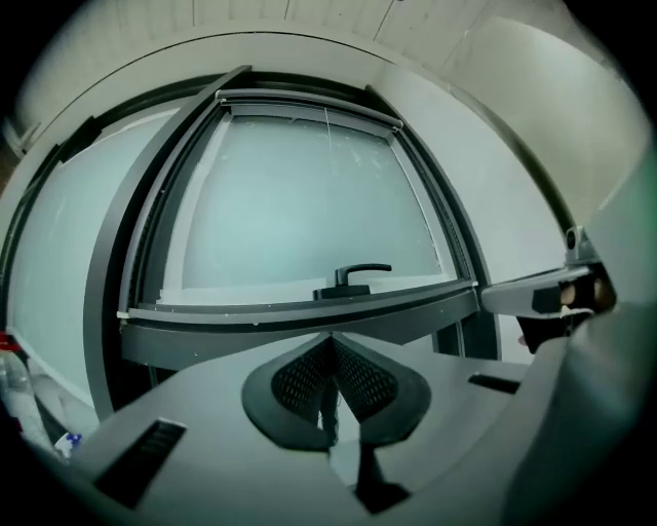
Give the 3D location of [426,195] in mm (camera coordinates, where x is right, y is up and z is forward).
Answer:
(357, 239, 488)

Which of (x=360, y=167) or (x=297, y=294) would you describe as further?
(x=360, y=167)

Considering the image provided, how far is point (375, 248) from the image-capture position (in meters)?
0.404

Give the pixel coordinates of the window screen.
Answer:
[309, 104]

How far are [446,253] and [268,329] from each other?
1.737ft

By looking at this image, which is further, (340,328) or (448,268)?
(448,268)

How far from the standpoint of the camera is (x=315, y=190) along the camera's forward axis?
414mm

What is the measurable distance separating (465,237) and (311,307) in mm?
505

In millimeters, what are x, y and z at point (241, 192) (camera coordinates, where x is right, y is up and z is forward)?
(-227, 177, 352)

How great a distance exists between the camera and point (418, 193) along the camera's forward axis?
52.3 cm

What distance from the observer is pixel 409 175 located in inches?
21.88

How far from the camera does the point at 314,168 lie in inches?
17.42

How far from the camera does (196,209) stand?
304mm

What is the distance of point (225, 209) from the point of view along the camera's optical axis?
0.327 m

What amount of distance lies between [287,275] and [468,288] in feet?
1.604

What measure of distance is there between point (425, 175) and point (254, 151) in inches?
23.92

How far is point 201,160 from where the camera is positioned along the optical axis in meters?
0.336

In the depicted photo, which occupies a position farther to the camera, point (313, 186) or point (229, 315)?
point (313, 186)
